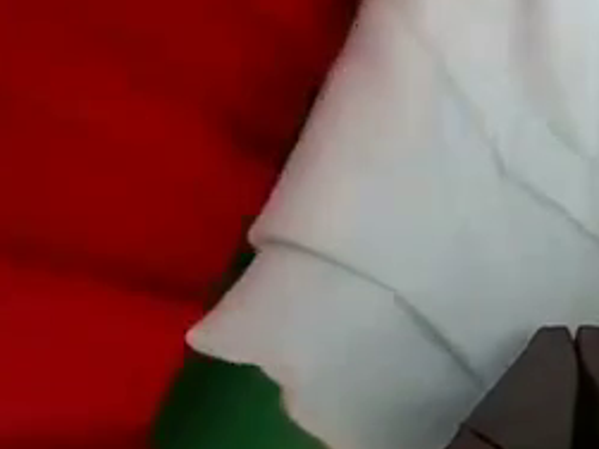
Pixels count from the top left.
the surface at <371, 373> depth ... 13.6 centimetres
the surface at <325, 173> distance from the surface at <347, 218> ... 0.9 centimetres
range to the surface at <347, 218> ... 13.7 centimetres
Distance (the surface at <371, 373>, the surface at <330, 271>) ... 1.9 centimetres
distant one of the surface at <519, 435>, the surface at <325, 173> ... the surface at <325, 173>
